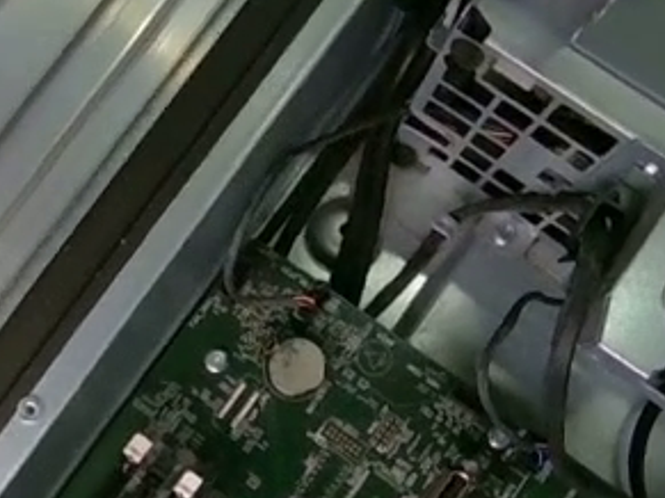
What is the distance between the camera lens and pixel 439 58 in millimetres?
285

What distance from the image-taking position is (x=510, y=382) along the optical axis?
13.28 inches

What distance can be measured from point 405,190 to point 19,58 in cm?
16.1

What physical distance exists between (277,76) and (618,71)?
0.396 ft

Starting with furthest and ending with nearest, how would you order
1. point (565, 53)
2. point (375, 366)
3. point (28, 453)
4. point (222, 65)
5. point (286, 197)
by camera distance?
point (286, 197) > point (375, 366) > point (565, 53) > point (222, 65) > point (28, 453)

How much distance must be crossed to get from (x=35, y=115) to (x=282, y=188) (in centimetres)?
10.4

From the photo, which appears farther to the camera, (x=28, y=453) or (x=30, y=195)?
(x=30, y=195)

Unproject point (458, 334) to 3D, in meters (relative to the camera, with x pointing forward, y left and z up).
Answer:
(0.341, -0.045, -0.032)

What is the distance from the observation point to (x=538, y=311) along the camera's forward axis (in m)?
0.345

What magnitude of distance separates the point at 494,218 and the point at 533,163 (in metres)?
0.043

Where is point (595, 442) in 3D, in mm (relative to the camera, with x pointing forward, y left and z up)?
(337, -93, -70)

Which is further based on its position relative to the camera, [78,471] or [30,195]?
[30,195]

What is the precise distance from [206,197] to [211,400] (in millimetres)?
151

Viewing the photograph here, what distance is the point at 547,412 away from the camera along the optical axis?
272 mm

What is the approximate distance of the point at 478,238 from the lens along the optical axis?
13.79 inches

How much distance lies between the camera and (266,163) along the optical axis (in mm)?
279

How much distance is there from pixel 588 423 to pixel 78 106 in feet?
0.745

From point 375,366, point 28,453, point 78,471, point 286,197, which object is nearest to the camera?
point 28,453

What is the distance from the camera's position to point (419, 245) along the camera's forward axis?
35.0 centimetres

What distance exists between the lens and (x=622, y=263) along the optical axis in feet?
0.834

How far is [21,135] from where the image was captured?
351 mm

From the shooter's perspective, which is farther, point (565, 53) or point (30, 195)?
point (30, 195)

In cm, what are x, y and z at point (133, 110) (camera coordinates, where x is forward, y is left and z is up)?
(35.9, 7.9, 5.5)
